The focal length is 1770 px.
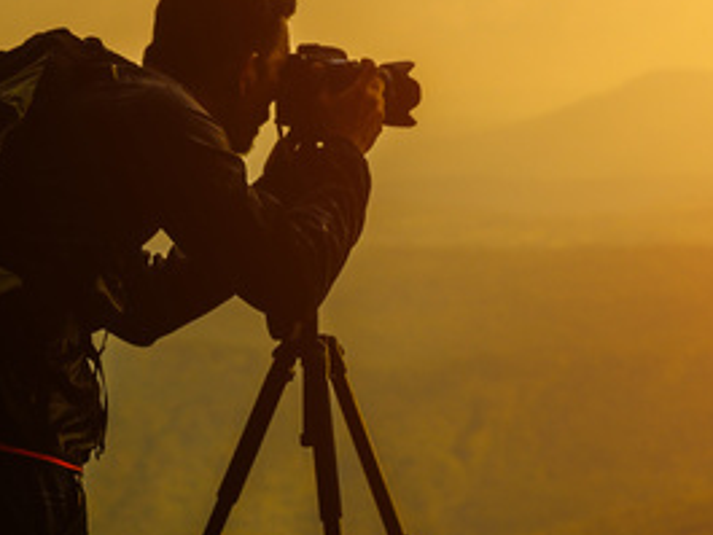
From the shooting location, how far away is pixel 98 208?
4153 millimetres

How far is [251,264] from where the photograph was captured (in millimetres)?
4133

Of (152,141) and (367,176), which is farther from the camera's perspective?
(367,176)

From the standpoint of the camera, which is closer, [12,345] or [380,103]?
[12,345]

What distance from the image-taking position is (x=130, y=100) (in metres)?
4.06

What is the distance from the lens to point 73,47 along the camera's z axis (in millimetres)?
4274

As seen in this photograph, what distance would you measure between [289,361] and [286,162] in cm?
86

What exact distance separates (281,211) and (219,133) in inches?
10.5

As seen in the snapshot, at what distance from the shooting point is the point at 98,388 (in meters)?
4.47

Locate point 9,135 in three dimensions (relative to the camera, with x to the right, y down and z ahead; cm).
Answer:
(-79, -30, 412)

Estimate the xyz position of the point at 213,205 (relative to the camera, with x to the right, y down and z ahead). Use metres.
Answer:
(-0.32, -0.14, 4.03)

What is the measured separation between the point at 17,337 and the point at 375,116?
1.32m

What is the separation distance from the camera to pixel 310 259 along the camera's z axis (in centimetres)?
427

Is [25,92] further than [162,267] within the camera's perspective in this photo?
No

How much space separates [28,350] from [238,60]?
883mm

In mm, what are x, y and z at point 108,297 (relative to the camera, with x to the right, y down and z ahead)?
(-589, 68, 4312)

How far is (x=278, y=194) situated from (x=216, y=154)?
2.49 ft

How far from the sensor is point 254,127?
4680mm

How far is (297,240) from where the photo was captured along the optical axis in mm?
4266

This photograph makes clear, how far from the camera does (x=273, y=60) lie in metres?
4.53

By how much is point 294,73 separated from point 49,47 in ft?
2.92
